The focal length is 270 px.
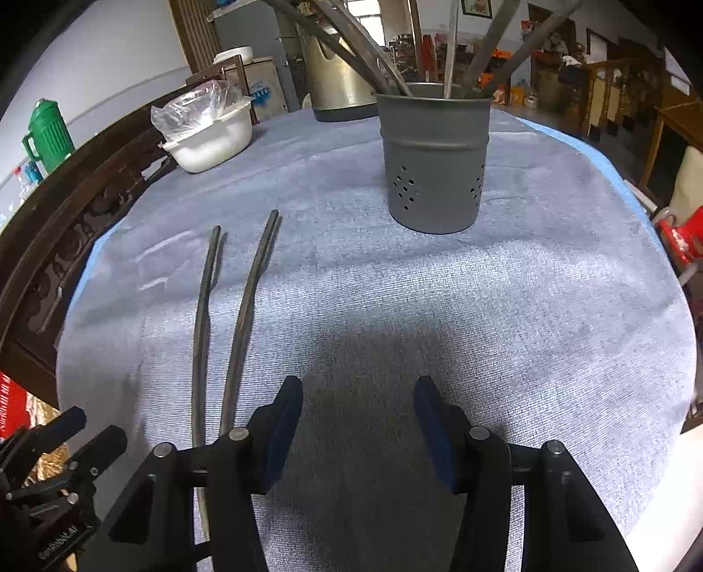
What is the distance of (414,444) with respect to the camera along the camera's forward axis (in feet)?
0.361

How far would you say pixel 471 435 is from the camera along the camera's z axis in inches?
2.87

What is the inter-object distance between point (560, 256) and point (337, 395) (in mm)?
181

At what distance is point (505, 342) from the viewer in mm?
130

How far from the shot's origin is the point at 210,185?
12.66 inches

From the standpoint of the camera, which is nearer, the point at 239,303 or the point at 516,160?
the point at 239,303

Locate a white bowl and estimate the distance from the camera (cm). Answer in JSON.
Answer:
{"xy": [211, 141], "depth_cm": 33.2}

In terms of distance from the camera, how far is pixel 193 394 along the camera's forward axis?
5.44 inches

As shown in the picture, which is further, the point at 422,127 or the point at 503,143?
the point at 503,143

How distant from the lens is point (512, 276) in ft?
0.498

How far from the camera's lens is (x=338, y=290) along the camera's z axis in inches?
6.51

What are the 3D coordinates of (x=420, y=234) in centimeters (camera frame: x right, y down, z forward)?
(4.8, -5.4, 18.7)

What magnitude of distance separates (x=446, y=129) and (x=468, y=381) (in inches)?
5.28

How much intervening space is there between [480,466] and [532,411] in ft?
0.231

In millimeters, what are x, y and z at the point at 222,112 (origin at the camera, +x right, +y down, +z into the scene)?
(-212, -315, 307)

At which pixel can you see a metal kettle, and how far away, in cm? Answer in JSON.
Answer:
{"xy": [336, 84], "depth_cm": 33.7}

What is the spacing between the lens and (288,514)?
0.320 ft

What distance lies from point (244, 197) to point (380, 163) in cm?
15.6

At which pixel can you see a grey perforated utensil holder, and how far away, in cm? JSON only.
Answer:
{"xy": [435, 167], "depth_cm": 14.0}

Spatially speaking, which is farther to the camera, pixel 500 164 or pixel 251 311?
pixel 500 164
